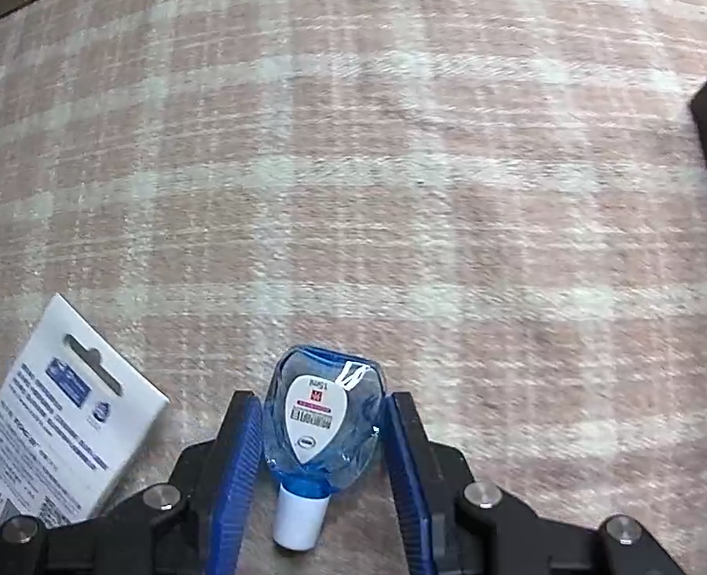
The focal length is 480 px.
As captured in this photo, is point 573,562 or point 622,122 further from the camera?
point 622,122

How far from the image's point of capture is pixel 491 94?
13.9 cm

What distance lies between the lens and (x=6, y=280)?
15.0cm

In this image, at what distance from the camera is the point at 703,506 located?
11.0 centimetres

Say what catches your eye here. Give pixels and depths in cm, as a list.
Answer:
- small blue bottle [324, 424]: 11.3 cm

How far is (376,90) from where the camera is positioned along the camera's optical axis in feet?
0.470

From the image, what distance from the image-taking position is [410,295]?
132 millimetres

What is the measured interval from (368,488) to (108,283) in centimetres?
10.3

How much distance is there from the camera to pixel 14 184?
15.7 centimetres

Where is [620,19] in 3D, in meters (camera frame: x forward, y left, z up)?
(0.138, -0.100, 0.097)

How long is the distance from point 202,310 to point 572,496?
12.1 cm

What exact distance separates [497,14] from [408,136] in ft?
0.196

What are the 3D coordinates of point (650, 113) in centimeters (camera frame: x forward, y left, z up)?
(13.1, -10.0, 5.6)

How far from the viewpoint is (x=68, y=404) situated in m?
0.124

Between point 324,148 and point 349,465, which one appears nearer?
point 349,465

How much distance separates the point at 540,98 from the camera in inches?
5.37

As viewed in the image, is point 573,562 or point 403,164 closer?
point 573,562

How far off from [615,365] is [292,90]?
130mm
